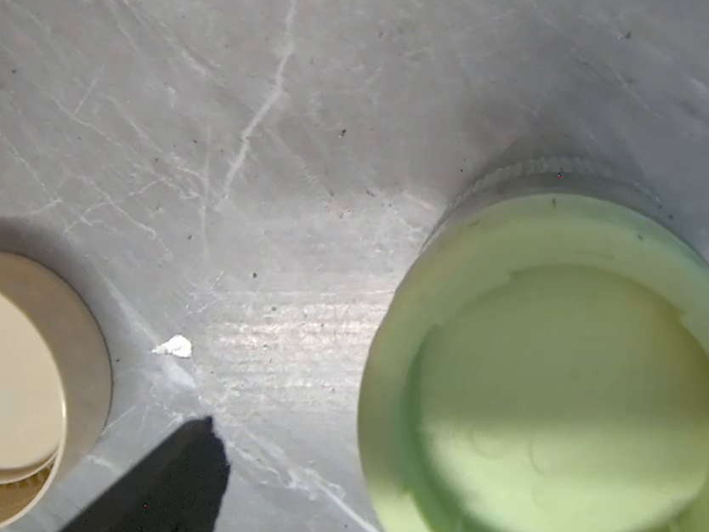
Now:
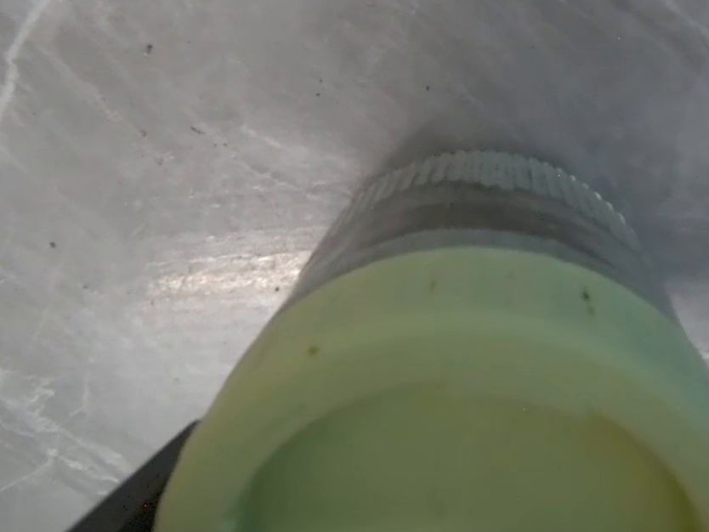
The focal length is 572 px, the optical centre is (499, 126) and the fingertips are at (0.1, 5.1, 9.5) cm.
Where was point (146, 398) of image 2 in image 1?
[308, 403]
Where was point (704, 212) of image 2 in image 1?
out of view
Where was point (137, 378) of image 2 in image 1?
[303, 386]
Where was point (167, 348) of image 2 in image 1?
[329, 362]
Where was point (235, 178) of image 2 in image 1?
[394, 231]
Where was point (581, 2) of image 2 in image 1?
[661, 109]
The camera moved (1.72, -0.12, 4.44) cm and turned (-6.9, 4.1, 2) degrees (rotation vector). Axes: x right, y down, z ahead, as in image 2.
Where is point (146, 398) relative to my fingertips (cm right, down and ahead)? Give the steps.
Same point in image 1: (308, 403)
Lens distortion: small
With the camera's turn undone = (308, 403) rotated by (6.9, -4.1, -2) degrees = (281, 335)
Disparity in x = 281 - 146 = 135 px
Pixels from centre = 281 - 499 = -218 px
Depth = (focal length * move right - pixels from centre * move ahead) / disparity = (572 * 1.72 - (-218) * 4.44) / 135 = (983.84 - (-967.92)) / 135 = 1951.76 / 135 = 14.5 cm
Right of the camera ~ -9.0 cm
Down from the camera ~ 6.4 cm
From the fingertips = (right, down, depth) - fingertips = (-9.0, 6.4, 14.5) - (0.1, 5.1, 9.5) = (-9.1, 1.3, 5.0) cm
Would the fingertips close on that exact spot? no
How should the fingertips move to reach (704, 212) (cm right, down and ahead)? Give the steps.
Same point in image 1: out of view, so can't triangulate
Estimated depth ~ 13.7 cm
Right of the camera ~ 4.9 cm
Down from the camera ~ 1.9 cm
From the fingertips = (right, down, depth) - fingertips = (4.9, 1.9, 13.7) - (0.1, 5.1, 9.5) = (4.8, -3.2, 4.2) cm
Would the fingertips close on that exact spot? no
